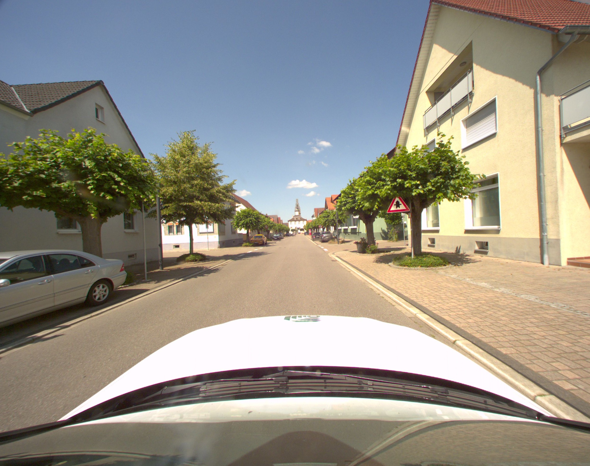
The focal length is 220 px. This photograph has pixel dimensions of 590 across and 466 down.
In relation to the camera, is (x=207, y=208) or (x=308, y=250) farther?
(x=308, y=250)

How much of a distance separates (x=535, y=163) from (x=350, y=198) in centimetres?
757

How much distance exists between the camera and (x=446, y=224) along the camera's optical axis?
11.6 m

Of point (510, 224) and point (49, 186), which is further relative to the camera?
point (510, 224)

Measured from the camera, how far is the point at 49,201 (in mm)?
6349

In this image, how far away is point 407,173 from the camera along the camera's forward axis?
7.29 meters

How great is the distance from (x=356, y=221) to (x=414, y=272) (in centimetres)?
2259

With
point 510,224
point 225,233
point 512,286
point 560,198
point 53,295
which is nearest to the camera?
point 53,295

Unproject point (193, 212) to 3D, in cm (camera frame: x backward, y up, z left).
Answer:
(-1362, 117, 651)

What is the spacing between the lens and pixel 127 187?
7.29m

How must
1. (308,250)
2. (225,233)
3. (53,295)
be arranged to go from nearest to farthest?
(53,295)
(308,250)
(225,233)

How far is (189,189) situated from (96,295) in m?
8.75

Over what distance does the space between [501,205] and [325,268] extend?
7.11 meters

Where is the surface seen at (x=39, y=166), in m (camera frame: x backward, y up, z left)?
(-6.24, 1.82, 7.33)

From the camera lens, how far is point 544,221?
6877 millimetres

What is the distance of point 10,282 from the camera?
3.66 m

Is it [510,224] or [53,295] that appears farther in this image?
[510,224]

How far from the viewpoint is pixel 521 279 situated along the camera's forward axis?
18.2 feet

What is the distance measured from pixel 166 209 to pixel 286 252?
341 inches

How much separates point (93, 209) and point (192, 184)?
267 inches

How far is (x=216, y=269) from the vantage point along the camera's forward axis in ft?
34.3

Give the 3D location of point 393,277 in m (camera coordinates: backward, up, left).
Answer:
(-6.95, -1.43, -2.97)

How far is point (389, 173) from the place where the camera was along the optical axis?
24.3 ft
